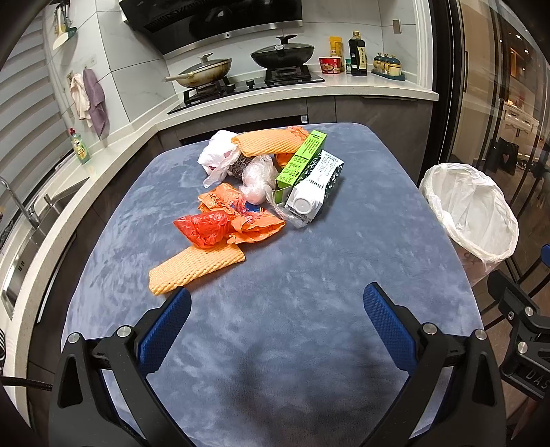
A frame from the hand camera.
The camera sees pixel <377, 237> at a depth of 27.2 cm.
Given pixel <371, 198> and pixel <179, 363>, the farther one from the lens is pixel <371, 198>.
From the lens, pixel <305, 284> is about 24.3 cm away.
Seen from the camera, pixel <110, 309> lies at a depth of 24.0 cm.
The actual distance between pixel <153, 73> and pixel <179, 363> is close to 141.0 cm.
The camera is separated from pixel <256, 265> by 27.1 cm.
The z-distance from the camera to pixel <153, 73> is 87.2 cm.
